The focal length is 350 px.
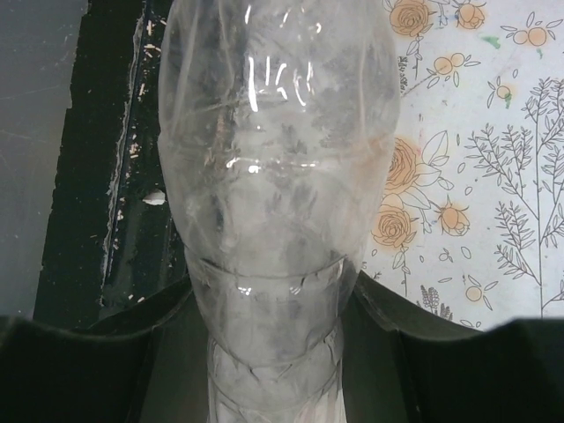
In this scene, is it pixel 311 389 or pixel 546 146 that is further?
pixel 546 146

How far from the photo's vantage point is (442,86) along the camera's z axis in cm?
23.0

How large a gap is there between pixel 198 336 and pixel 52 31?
0.317 metres

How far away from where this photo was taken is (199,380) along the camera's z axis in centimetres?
9.6

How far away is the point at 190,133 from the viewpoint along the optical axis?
0.221 feet

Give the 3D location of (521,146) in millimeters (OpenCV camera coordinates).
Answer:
(152, -44, 218)

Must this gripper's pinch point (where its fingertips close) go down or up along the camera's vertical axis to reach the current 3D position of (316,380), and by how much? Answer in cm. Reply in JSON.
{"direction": "down", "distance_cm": 2.4}

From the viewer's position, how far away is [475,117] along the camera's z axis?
225mm

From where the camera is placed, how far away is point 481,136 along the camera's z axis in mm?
223

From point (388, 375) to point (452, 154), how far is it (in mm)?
196

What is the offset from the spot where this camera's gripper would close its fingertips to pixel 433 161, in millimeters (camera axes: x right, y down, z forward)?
(100, -54, 77)

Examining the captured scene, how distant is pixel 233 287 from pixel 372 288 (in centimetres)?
4.8

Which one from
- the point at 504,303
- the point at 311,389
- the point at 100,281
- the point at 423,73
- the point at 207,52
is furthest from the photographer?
the point at 100,281

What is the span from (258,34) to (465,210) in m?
0.201

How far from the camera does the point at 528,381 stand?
3.4 cm

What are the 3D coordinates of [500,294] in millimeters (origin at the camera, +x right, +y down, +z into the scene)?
(134, 49, 211)

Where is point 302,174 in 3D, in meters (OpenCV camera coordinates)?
(0.004, -0.008, 0.067)

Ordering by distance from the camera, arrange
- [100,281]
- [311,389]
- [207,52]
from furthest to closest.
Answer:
[100,281]
[311,389]
[207,52]

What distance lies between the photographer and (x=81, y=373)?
0.046m

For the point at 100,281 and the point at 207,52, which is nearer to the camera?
the point at 207,52

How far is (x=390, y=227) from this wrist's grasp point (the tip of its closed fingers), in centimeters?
10.6

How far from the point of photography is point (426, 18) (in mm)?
237

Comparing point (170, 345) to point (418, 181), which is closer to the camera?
point (170, 345)

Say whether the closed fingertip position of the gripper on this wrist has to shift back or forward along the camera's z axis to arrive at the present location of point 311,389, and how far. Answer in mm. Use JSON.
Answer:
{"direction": "back", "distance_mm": 59}

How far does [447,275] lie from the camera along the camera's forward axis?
0.712ft

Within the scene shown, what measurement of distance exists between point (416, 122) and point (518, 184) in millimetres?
75
